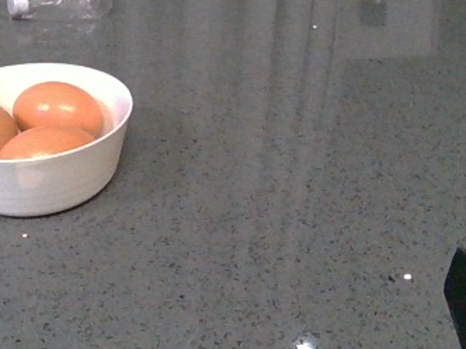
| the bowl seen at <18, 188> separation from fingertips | 21 cm |
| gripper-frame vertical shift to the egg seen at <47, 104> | down by 8 cm |
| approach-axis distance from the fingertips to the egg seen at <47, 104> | 23 cm |
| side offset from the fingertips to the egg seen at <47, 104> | left by 8 cm |
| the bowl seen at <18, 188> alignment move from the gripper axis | left by 8 cm, then down by 10 cm |
